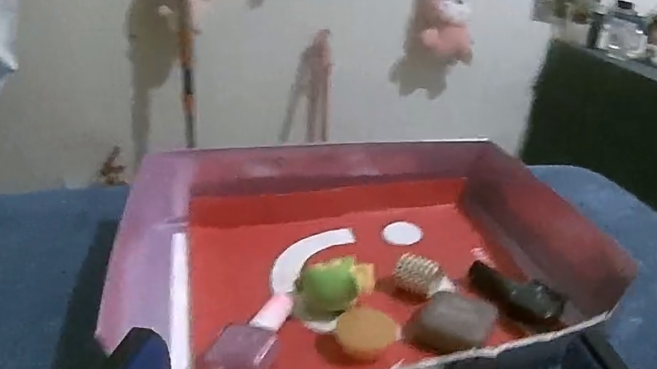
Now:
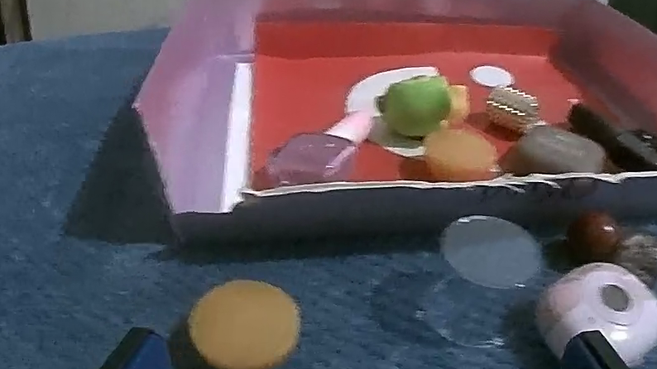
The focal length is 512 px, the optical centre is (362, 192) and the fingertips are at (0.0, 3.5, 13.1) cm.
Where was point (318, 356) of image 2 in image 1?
out of view
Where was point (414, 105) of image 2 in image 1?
[325, 292]
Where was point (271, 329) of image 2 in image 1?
out of view
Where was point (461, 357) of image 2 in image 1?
out of view
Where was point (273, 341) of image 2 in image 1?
out of view
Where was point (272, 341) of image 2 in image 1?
out of view
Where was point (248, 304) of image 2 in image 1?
out of view
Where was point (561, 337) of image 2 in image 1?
out of view
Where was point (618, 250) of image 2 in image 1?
out of view
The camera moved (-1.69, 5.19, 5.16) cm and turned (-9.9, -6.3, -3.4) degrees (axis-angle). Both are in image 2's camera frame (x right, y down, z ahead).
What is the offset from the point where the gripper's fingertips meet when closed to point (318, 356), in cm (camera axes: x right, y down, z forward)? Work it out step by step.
Match in image 1: out of view, so can't triangulate
Depth ≈ 17.3 cm
Right of the camera ≈ -1.5 cm
Down from the camera ≈ 5.8 cm
From the fingertips = (right, down, depth) - fingertips = (-1.5, 5.8, 17.3) - (0.0, 3.5, 13.1) = (-1.5, 2.3, 4.2) cm
Is that point where the fingertips would close? no
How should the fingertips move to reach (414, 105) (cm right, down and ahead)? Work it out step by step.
Match in image 1: (325, 292)
Lens distortion: small
Corrected for the turn = (325, 292) rotated by (9.9, 6.3, 3.4) degrees = (378, 201)
Shift in y = 201 - 105 = 96 px
Pixels from centre = 201 - 192 = 9 px
Depth = (focal length × move down - pixels from centre × move ahead) / shift = (512 × 5.19 - 9 × 5.16) / 96 = (2657.28 - 46.44) / 96 = 2610.84 / 96 = 27.2 cm
Right of the camera = (x - centre x) × depth / focal length = (414 - 362) × 27.2 / 512 = 2.8 cm
Down from the camera = (y - centre y) × depth / focal length = (105 - 192) × 27.2 / 512 = -4.6 cm
From the fingertips = (right, down, depth) - fingertips = (2.8, -4.6, 27.2) - (0.0, 3.5, 13.1) = (2.8, -8.1, 14.1) cm
Is that point where the fingertips would close? no
